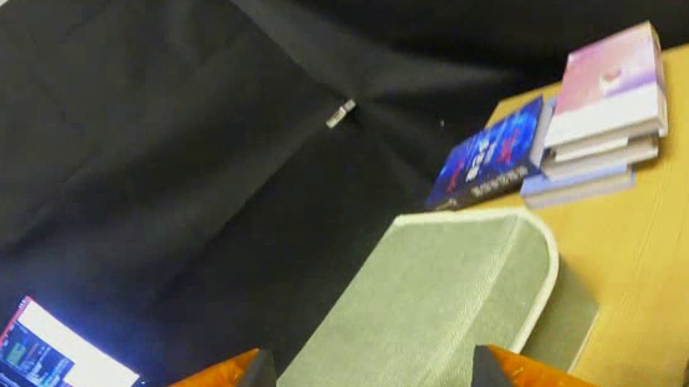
What distance is the point at (414, 133) from the camera at?
115.9 centimeters
Need the farther of the point at (221, 41) and the point at (439, 376) from the camera.
the point at (221, 41)
How much is the distance from the point at (593, 336) to the point at (221, 41)?
119.6 centimeters
Next: the point at (593, 336) or the point at (300, 51), which is closer to the camera?
the point at (593, 336)
